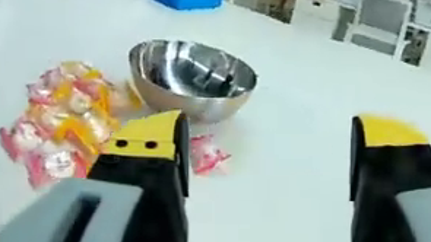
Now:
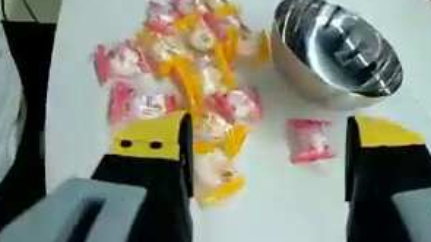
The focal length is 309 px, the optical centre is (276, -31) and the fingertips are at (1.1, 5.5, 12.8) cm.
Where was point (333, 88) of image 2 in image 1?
[200, 102]
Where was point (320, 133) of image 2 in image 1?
[208, 143]
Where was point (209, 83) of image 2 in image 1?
[99, 132]
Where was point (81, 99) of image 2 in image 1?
[5, 178]
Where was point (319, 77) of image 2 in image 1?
[188, 97]
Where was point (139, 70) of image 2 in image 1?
[40, 140]
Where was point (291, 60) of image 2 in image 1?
[158, 92]
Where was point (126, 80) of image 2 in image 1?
[33, 151]
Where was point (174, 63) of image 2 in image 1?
[66, 125]
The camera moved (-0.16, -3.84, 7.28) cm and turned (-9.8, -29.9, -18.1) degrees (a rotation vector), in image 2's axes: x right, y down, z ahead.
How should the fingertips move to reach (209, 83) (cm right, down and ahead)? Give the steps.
In image 1: (99, 132)
Lens distortion: too large to triangulate
Depth by eye ≈ 31.1 cm
Right of the camera ≈ -7.2 cm
Down from the camera ≈ 12.4 cm
Offset = (right, down, depth) - fingertips = (-7.2, 12.4, 31.1) - (1.1, 5.5, 12.8) = (-8.3, 6.9, 18.3) cm
Is that point where the fingertips would close? no
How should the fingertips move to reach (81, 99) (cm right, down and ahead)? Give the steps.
In image 1: (5, 178)
Lens distortion: too large to triangulate
Depth by eye ≈ 24.8 cm
Right of the camera ≈ -19.9 cm
Down from the camera ≈ 13.4 cm
Offset = (right, down, depth) - fingertips = (-19.9, 13.4, 24.8) - (1.1, 5.5, 12.8) = (-21.0, 7.9, 12.0) cm
Is that point where the fingertips would close? no
